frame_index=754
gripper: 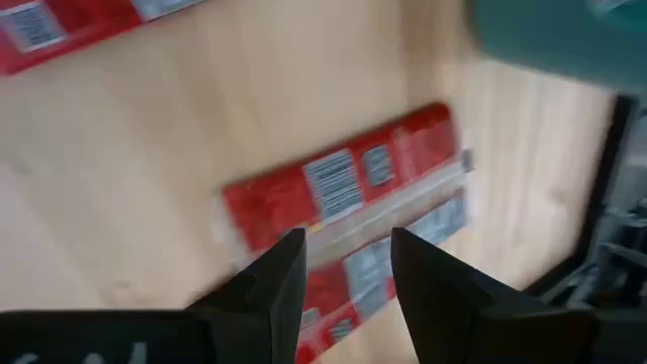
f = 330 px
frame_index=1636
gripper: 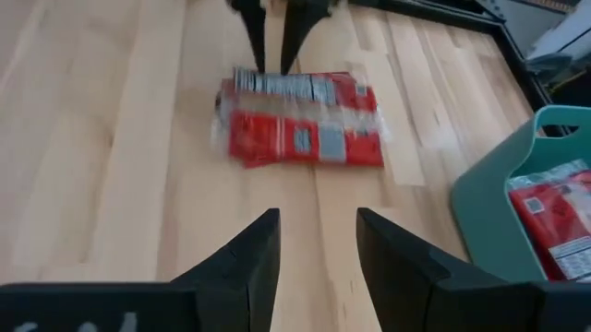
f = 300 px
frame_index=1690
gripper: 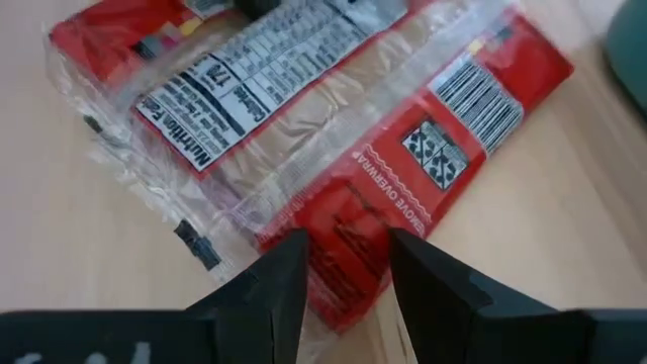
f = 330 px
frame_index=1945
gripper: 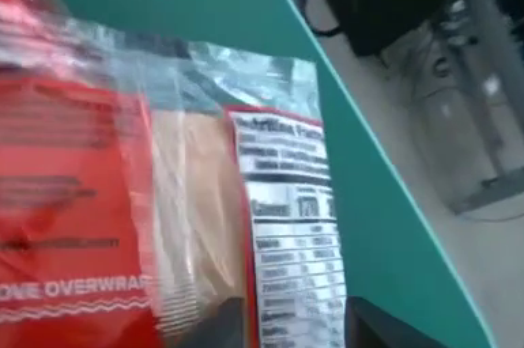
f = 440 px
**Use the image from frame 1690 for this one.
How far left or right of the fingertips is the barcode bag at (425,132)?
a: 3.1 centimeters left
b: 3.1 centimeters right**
b: 3.1 centimeters right

